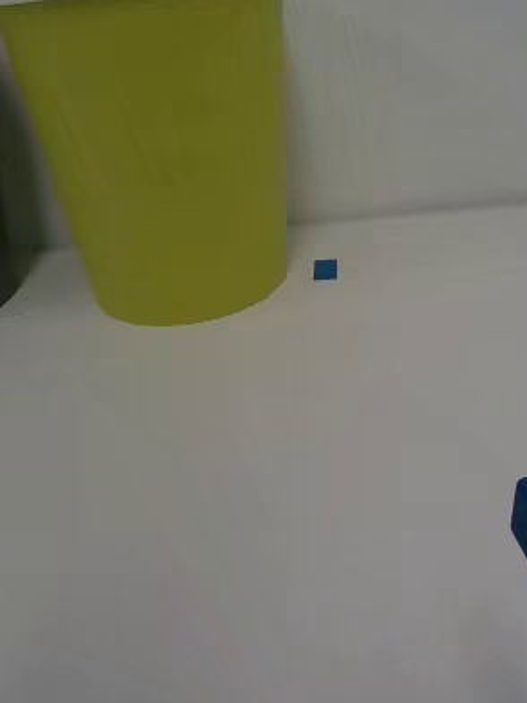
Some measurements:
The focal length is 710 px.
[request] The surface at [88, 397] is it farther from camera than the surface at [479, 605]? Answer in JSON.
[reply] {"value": true}
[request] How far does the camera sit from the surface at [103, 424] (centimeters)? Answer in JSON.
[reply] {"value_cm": 41.5}
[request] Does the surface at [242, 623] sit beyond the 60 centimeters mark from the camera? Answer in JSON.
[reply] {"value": false}
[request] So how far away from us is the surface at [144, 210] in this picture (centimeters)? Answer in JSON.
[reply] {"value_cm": 46.4}
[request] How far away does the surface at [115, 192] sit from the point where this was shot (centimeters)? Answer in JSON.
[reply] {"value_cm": 45.8}
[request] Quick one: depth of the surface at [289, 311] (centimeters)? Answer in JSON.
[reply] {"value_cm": 51.3}
